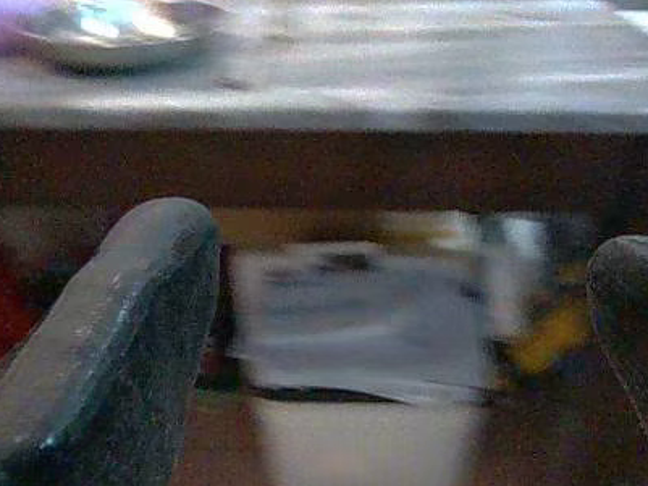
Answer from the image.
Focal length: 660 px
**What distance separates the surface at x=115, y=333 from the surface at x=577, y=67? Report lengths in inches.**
20 in

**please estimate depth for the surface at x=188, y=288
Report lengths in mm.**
87 mm

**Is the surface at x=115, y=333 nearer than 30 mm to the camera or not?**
no

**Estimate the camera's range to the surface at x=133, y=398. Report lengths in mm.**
70 mm

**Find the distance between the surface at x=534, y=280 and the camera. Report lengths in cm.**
101 cm

